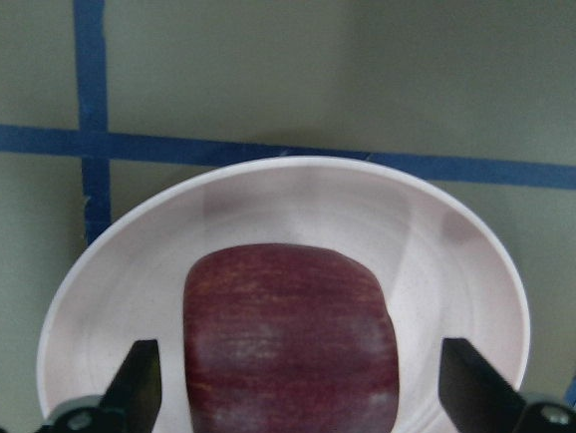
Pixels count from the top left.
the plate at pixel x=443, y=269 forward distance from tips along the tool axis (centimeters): 4.0
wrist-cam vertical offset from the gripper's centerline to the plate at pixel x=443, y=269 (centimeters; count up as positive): 1.8
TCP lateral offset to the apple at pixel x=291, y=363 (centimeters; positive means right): -0.4
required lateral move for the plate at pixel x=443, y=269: right
